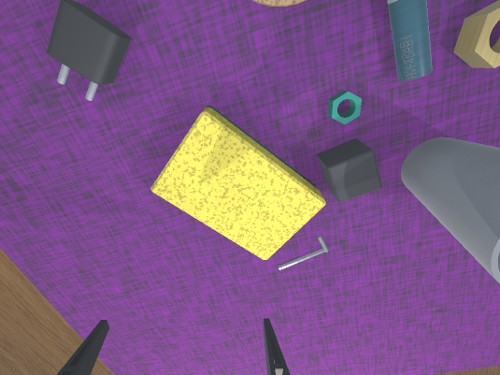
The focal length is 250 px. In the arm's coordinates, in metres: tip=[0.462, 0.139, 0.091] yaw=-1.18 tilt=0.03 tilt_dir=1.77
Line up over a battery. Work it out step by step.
Battery: pixel (408, 19)
Where the gripper would land: (210, 210)
Error right in the image ≈ 0.121 m
Error up in the image ≈ 0.143 m
Image right, in the arm's axes = (cos(yaw), sin(yaw)) = (cos(-1.18), sin(-1.18)) = (0.381, -0.925)
Image up, in the arm's axes = (-sin(yaw), cos(yaw)) = (0.925, 0.381)
Move = error right * image right + error up * image up = 0.121 * (0.381, -0.925) + 0.143 * (0.925, 0.381) = (0.178, -0.057) m
Target = tip + move = (0.462, 0.139) + (0.178, -0.057) = (0.640, 0.082) m
Length of the move = sqrt(0.178^2 + (-0.057)^2) = 0.187 m
Lined up to begin with (within 0.02 m)? 0.187 >= 0.02, so no
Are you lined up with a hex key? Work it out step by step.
Hex key: pixel (307, 255)
Where the gripper would land: (210, 210)
Error right in the image ≈ 0.093 m
Error up in the image ≈ -0.046 m
Image right, in the arm's axes = (cos(yaw), sin(yaw)) = (cos(-1.18), sin(-1.18)) = (0.381, -0.925)
Image up, in the arm's axes = (-sin(yaw), cos(yaw)) = (0.925, 0.381)
Move = error right * image right + error up * image up = 0.093 * (0.381, -0.925) + (-0.046) * (0.925, 0.381) = (-0.007, -0.104) m
Target = tip + move = (0.462, 0.139) + (-0.007, -0.104) = (0.455, 0.035) m
Length of the move = sqrt((-0.007)^2 + (-0.104)^2) = 0.104 m
Lined up (within 0.02 m)? 0.104 >= 0.02, so no
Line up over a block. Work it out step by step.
Block: pixel (350, 169)
Where the gripper would land: (210, 210)
Error right in the image ≈ 0.100 m
Error up in the image ≈ 0.054 m
Image right, in the arm's axes = (cos(yaw), sin(yaw)) = (cos(-1.18), sin(-1.18)) = (0.381, -0.925)
Image up, in the arm's axes = (-sin(yaw), cos(yaw)) = (0.925, 0.381)
Move = error right * image right + error up * image up = 0.100 * (0.381, -0.925) + 0.054 * (0.925, 0.381) = (0.088, -0.072) m
Target = tip + move = (0.462, 0.139) + (0.088, -0.072) = (0.550, 0.067) m
Length of the move = sqrt(0.088^2 + (-0.072)^2) = 0.114 m
Lined up to begin with (within 0.02 m)? 0.114 >= 0.02, so no
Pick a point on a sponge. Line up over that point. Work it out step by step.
Sponge: pixel (237, 186)
Where the gripper would land: (210, 210)
Error right in the image ≈ 0.025 m
Error up in the image ≈ 0.039 m
Image right, in the arm's axes = (cos(yaw), sin(yaw)) = (cos(-1.18), sin(-1.18)) = (0.381, -0.925)
Image up, in the arm's axes = (-sin(yaw), cos(yaw)) = (0.925, 0.381)
Move = error right * image right + error up * image up = 0.025 * (0.381, -0.925) + 0.039 * (0.925, 0.381) = (0.046, -0.008) m
Target = tip + move = (0.462, 0.139) + (0.046, -0.008) = (0.508, 0.131) m
Length of the move = sqrt(0.046^2 + (-0.008)^2) = 0.047 m
Lined up to begin with (within 0.02 m)? 0.047 >= 0.02, so no
